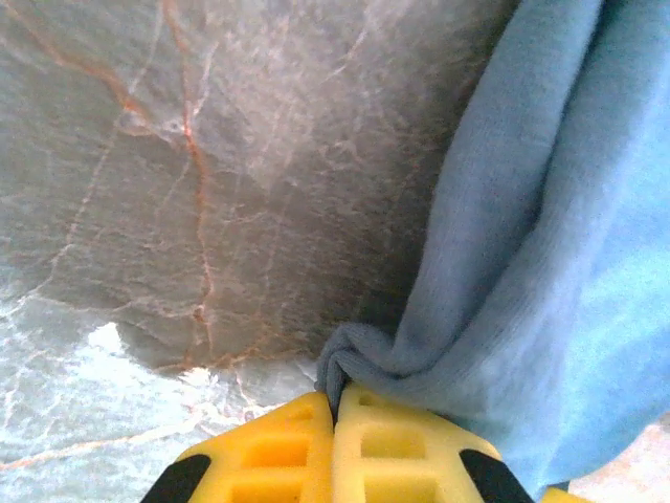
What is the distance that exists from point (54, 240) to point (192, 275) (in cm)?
2.3

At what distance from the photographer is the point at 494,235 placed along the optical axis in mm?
77

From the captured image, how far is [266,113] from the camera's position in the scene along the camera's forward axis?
0.072 meters

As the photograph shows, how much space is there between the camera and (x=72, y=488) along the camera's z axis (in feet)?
0.298

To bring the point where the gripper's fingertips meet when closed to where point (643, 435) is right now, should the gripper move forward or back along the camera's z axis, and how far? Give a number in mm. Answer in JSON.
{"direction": "forward", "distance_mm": 181}

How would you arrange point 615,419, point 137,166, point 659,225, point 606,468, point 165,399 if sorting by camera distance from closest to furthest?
point 137,166 → point 165,399 → point 659,225 → point 615,419 → point 606,468

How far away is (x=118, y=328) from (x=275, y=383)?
0.133 ft

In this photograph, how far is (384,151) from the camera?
0.086 meters

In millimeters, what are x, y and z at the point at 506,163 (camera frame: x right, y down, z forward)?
(33, -16, 76)

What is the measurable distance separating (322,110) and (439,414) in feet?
0.199

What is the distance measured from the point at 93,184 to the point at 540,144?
78 mm

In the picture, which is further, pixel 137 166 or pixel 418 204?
pixel 418 204

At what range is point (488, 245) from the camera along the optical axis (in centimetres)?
7.7

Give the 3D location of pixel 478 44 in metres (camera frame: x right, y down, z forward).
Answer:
(0.030, -0.043, 0.084)

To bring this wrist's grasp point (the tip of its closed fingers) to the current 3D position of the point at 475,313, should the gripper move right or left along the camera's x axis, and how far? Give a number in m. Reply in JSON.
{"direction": "right", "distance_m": 0.026}

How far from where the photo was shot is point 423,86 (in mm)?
82

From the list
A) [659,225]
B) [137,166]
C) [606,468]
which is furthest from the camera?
[606,468]

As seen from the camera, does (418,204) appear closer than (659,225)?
Yes

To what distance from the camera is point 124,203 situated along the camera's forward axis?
0.225 ft

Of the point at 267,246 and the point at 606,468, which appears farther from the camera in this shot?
the point at 606,468

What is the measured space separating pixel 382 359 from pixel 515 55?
0.064 m

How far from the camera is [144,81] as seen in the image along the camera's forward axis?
6.2 cm

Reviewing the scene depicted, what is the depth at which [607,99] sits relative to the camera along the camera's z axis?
7.4 cm

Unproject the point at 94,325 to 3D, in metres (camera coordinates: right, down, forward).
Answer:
(-0.044, 0.014, 0.076)

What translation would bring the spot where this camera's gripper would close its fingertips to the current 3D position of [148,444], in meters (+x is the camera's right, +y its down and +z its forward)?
(-0.043, 0.010, 0.001)

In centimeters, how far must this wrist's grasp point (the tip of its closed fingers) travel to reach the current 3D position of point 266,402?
2.1
